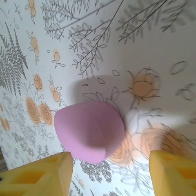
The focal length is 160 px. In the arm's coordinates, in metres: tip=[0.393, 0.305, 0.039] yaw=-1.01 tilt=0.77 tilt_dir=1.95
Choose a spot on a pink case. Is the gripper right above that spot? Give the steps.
Pink case: at (89, 132)
Where the gripper would land: (134, 141)
Error right in the picture ≈ -0.014 m
Error up in the picture ≈ 0.013 m
Picture right, in the arm's axes = (cos(yaw), sin(yaw)) = (cos(-1.01), sin(-1.01)) = (0.532, -0.847)
Picture up, in the arm's axes = (-sin(yaw), cos(yaw)) = (0.847, 0.532)
Move = error right · picture right + error up · picture up = -0.014 · (0.532, -0.847) + 0.013 · (0.847, 0.532) = (0.004, 0.019) m
Target = tip + move = (0.393, 0.305) + (0.004, 0.019) = (0.397, 0.324) m
Length of the move = √(0.004² + 0.019²) = 0.019 m
Lined up (within 0.02 m)? 0.019 < 0.02, so yes
